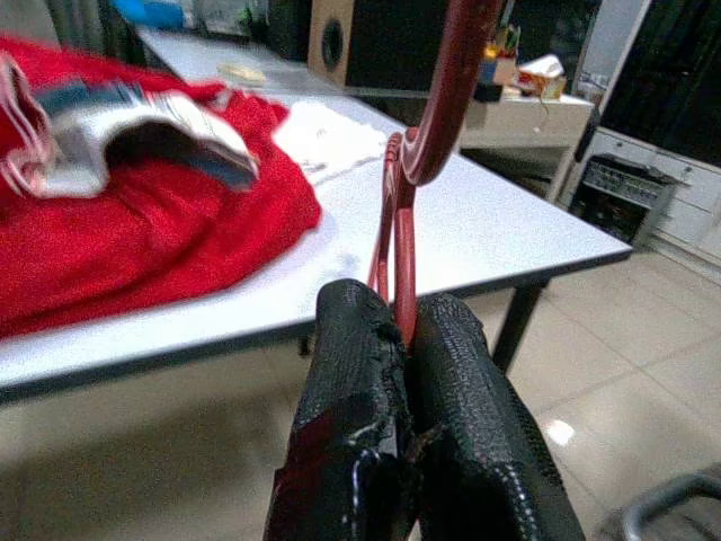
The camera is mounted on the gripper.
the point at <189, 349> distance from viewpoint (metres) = 0.28
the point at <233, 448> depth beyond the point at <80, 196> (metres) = 0.60
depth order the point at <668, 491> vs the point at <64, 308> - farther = point at <668, 491>
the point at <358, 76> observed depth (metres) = 0.99
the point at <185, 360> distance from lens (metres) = 0.28
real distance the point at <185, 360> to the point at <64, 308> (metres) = 0.08
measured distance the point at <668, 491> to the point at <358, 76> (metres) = 0.90
